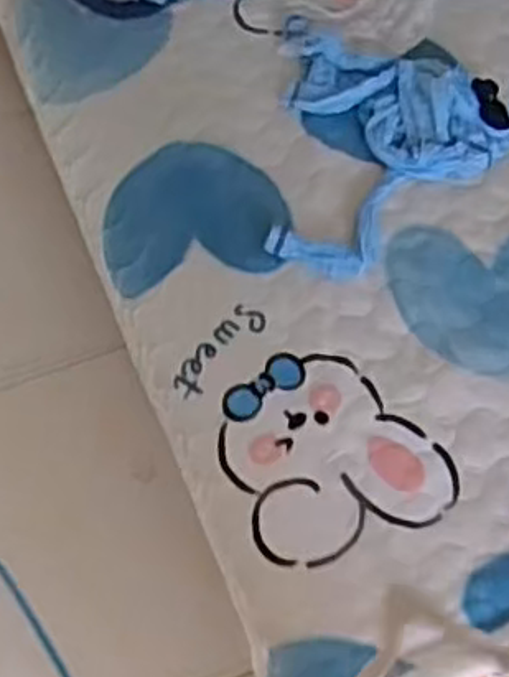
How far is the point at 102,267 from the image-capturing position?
1268mm

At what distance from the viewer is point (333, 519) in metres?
0.99

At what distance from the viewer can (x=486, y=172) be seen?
125.2 cm

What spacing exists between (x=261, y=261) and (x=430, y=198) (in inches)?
9.18

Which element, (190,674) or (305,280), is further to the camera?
(190,674)

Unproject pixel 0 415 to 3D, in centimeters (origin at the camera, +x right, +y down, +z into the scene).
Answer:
(-40.5, 12.6, 157.9)

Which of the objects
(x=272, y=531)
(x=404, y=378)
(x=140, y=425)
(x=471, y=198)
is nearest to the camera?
(x=272, y=531)

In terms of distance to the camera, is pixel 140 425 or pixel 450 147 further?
pixel 140 425

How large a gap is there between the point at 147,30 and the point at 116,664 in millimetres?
882

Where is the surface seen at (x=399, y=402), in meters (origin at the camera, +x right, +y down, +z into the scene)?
(0.161, 0.071, 1.073)

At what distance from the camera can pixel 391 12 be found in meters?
1.41

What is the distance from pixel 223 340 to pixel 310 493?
0.722 ft

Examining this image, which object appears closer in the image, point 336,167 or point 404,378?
point 404,378

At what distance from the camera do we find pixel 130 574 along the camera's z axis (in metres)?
1.39

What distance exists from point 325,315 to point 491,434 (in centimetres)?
23.8

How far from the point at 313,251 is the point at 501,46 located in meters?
0.43

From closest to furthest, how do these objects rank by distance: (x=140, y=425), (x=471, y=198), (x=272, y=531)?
1. (x=272, y=531)
2. (x=471, y=198)
3. (x=140, y=425)

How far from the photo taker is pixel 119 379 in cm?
150.8

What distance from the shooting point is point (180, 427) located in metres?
1.11

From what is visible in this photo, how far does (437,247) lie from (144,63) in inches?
19.34

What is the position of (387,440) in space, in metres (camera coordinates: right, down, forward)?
(0.144, 0.110, 1.044)

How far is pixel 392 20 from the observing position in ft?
4.59

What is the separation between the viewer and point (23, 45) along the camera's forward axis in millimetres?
1467
